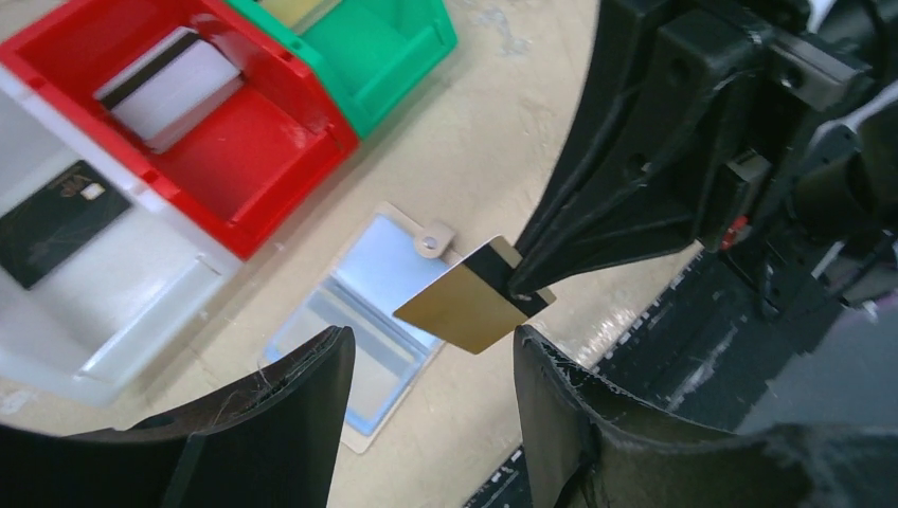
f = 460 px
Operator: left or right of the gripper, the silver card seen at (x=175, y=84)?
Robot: Left.
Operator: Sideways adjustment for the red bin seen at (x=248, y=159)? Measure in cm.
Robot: Left by 15.3 cm.
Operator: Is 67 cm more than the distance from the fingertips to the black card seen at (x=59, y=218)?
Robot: Yes.
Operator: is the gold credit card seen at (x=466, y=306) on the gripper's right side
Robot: Yes.
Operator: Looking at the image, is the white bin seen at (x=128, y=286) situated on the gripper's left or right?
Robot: Left.
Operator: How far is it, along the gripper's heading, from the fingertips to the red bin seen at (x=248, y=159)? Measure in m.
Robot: 0.212 m.
